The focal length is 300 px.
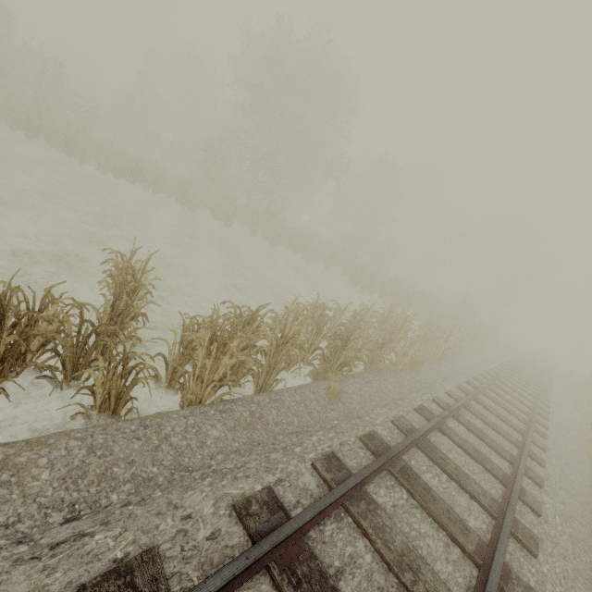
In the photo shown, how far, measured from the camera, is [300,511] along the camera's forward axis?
10.3 ft

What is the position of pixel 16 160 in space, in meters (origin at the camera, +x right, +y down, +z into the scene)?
(-13.05, -6.32, 13.80)

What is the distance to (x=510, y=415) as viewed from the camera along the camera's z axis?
919 cm

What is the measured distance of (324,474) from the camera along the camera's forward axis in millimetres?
3670

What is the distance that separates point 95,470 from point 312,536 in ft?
7.16

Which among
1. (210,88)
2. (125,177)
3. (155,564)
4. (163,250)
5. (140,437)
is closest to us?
(155,564)

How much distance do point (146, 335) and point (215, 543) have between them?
4.92m

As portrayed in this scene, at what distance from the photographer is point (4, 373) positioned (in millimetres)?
3668

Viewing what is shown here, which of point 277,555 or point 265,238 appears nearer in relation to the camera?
point 277,555

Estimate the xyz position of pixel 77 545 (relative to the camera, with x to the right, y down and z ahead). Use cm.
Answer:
(-159, 181, 215)

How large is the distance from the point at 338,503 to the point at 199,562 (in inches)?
63.3

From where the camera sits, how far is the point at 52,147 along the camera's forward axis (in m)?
17.4

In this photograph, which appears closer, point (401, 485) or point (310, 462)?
point (310, 462)

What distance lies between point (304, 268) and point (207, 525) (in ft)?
59.8

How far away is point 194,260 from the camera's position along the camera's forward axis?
1221cm

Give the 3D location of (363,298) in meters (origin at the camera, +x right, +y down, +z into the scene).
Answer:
(4.72, 0.16, 20.55)

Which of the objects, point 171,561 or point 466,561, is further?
point 466,561

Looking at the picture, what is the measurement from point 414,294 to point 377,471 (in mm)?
17302

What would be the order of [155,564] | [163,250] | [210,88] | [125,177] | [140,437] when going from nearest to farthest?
[155,564] → [140,437] → [163,250] → [125,177] → [210,88]

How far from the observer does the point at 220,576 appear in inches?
84.4

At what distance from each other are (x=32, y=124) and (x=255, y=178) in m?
14.6
